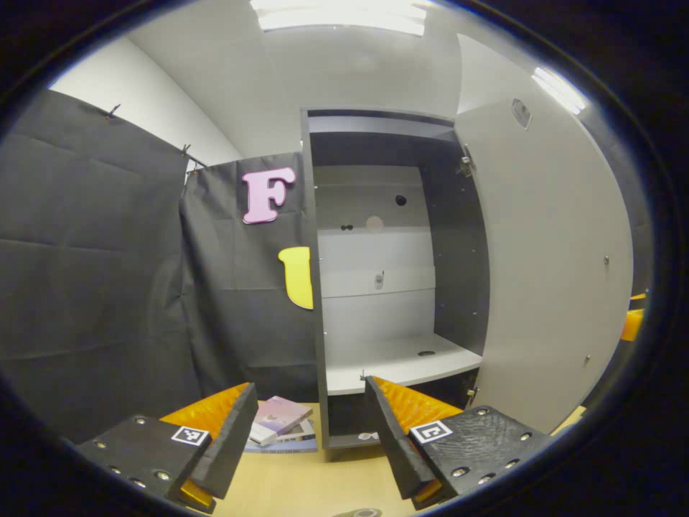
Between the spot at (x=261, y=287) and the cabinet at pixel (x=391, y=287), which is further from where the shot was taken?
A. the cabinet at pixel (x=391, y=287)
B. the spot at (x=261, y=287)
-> B. the spot at (x=261, y=287)
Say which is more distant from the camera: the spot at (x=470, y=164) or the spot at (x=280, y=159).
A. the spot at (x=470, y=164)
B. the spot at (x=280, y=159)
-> B. the spot at (x=280, y=159)
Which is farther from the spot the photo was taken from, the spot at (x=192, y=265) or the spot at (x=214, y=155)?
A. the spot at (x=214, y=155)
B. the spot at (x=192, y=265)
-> A. the spot at (x=214, y=155)
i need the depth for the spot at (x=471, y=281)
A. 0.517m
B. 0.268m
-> A. 0.517m
